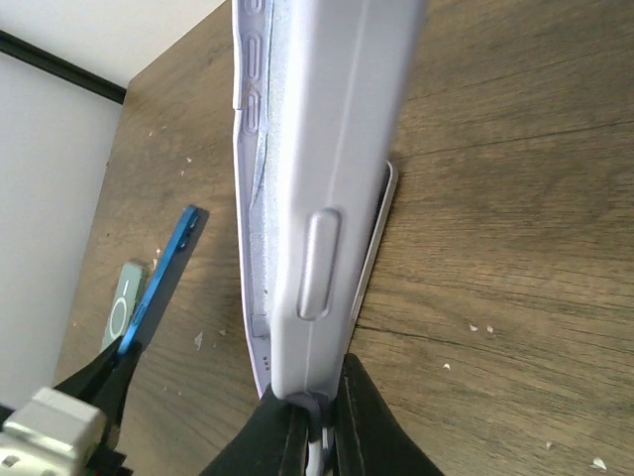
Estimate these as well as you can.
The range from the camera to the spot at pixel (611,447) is 15.0 cm.
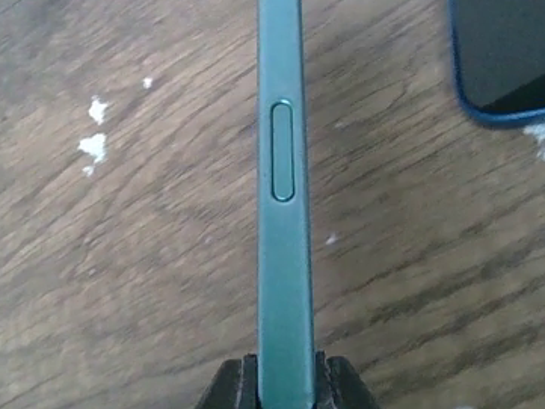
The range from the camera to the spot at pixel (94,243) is 21.5 cm.
